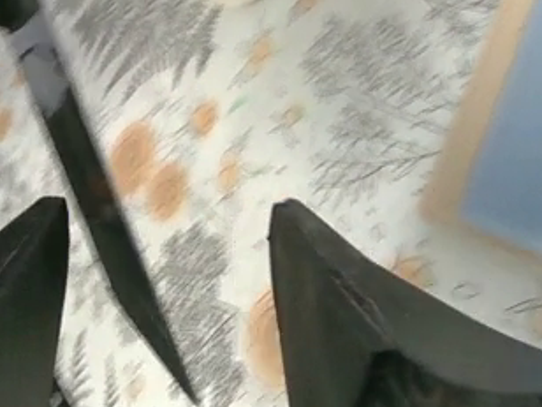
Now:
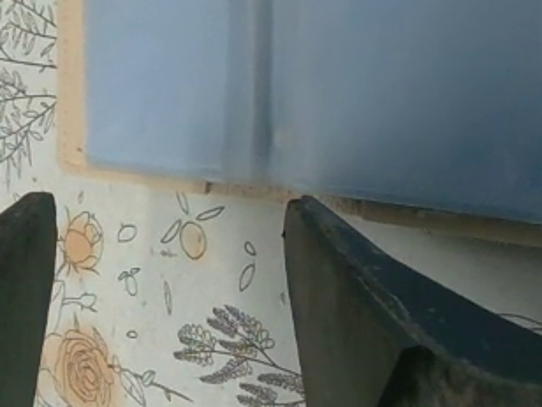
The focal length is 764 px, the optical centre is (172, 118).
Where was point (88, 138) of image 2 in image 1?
[464, 200]
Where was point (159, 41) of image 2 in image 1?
out of view
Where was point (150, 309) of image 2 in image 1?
hidden
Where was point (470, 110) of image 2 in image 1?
out of view
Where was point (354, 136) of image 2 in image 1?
out of view
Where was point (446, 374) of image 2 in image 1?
on the gripper
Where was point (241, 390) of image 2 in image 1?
out of view
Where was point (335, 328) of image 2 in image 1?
on the gripper
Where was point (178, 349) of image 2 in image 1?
hidden
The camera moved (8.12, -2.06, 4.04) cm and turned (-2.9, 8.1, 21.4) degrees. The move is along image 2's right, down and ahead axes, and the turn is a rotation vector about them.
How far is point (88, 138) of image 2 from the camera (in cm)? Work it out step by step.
In image 1: (464, 200)
Lens distortion: small
Without the rotation = (464, 200) rotated by (2.9, -8.1, -21.4) degrees = (350, 71)
Disparity in x = 350 − 88 = 262 px
Pixels from centre = 350 − 172 = 178 px
Depth = (focal length × move right − pixels from centre × move ahead) / disparity = (764 × 8.12 − 178 × 4.04) / 262 = (6203.68 − 719.12) / 262 = 5484.56 / 262 = 20.9 cm
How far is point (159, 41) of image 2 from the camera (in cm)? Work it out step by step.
In image 1: out of view, so can't triangulate
Depth by eye ≈ 18.6 cm
